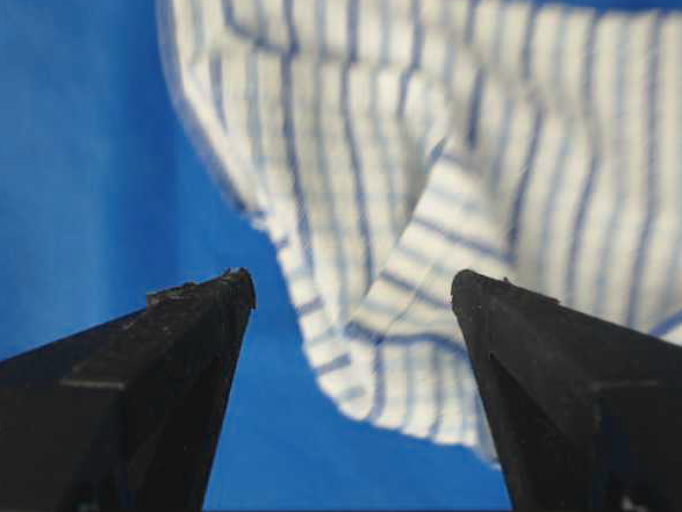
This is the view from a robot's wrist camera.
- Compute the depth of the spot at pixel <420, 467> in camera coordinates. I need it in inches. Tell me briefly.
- Somewhere near 11.8 in.
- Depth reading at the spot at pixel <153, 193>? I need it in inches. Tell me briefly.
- Around 12.0 in.
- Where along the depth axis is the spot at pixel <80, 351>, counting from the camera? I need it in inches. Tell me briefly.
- Around 3.8 in.
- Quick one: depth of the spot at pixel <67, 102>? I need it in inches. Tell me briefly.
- 12.0 in.
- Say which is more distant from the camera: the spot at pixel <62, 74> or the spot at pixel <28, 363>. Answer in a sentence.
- The spot at pixel <62, 74> is farther.
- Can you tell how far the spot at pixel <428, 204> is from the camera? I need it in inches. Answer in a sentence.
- I'd estimate 10.9 in.
